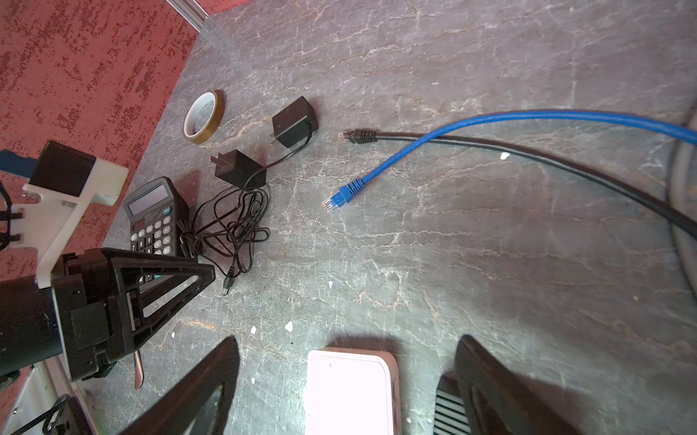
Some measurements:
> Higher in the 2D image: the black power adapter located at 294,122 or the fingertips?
the black power adapter located at 294,122
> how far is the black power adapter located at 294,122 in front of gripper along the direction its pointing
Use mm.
241
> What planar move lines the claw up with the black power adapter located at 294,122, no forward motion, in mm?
54 left / 45 up
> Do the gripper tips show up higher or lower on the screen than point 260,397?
higher
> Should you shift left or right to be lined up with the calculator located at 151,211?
left
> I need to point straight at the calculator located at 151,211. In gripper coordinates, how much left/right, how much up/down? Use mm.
298 left / 85 down
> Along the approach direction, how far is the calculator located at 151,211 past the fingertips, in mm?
284
